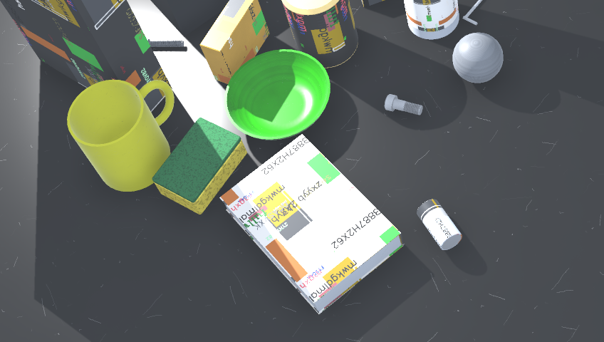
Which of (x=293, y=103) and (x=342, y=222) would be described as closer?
(x=342, y=222)

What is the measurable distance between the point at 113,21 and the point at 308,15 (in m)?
0.214

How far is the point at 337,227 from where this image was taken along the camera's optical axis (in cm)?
116.2

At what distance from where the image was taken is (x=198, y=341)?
1.159 metres

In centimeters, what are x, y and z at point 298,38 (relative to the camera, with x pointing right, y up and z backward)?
(-0.5, 15.4, -127.3)

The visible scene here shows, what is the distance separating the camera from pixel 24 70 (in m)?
1.401

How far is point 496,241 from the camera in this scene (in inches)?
45.30

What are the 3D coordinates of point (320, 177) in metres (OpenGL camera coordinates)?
(0.021, -0.007, -1.198)

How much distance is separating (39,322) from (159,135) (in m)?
0.246

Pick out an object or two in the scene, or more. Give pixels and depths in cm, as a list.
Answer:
- bolt [166,43]: 136.5 cm
- battery [439,224]: 114.5 cm

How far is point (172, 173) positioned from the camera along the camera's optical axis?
1232mm

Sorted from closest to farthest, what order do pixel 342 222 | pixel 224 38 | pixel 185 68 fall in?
pixel 342 222
pixel 224 38
pixel 185 68

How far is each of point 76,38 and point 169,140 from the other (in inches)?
6.47

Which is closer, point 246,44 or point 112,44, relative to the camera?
point 112,44

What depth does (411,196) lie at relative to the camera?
3.930 ft

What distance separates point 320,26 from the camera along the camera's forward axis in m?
1.237

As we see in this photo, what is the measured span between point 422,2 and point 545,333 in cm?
39.9

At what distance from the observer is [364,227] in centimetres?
115.6
